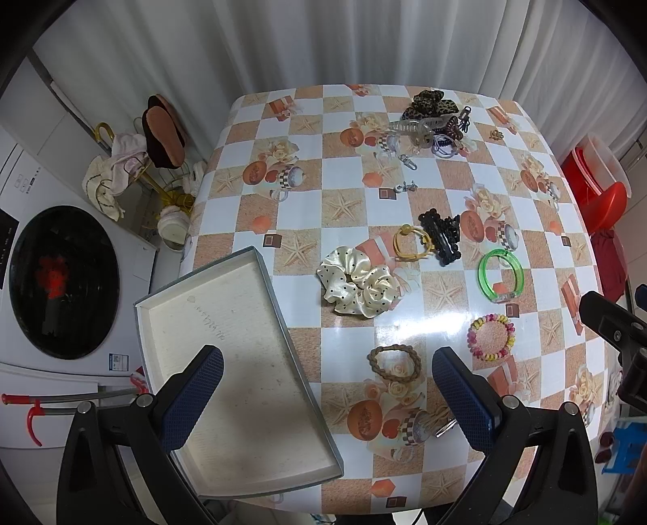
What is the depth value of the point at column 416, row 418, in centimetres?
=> about 25 cm
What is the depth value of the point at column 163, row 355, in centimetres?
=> about 29 cm
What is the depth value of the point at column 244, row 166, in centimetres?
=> about 38 cm
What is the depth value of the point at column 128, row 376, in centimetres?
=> about 71 cm
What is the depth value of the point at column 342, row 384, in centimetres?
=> about 27 cm
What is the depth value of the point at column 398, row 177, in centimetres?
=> about 35 cm
